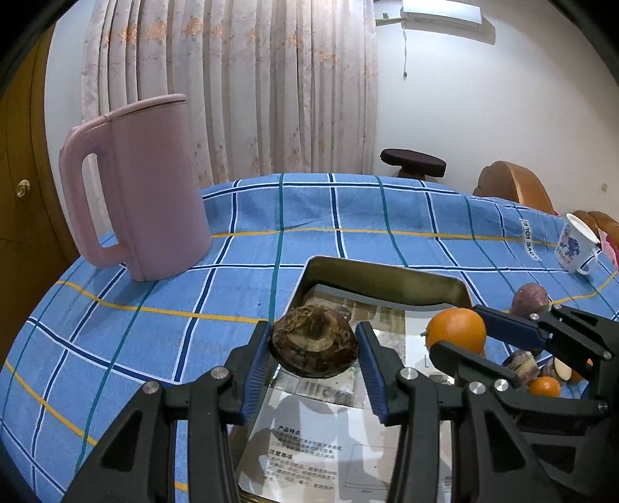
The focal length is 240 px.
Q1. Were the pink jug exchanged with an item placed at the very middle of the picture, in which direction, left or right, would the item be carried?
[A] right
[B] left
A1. B

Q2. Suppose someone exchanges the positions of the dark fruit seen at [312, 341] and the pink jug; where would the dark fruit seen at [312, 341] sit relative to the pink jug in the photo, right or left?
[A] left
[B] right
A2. A

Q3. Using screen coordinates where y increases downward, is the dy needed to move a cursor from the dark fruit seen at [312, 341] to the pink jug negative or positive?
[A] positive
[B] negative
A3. B

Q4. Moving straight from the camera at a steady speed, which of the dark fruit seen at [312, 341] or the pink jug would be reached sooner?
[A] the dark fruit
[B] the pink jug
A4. A

